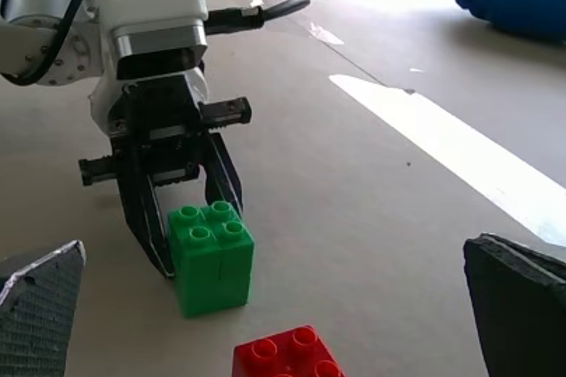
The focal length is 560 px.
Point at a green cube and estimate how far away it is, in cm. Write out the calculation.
Position in the image: (211, 242)
Endpoints: (207, 207), (220, 309)
Span in pixels = √((220 - 207)² + (309 - 207)²) = 103 px
True span ≈ 4.6 cm
Depth = focal length × true span / span in pixels = 560 × 4.6 / 103 = 25.0 cm
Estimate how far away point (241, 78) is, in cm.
46.9
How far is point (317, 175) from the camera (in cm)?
35.4
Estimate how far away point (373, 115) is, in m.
0.429
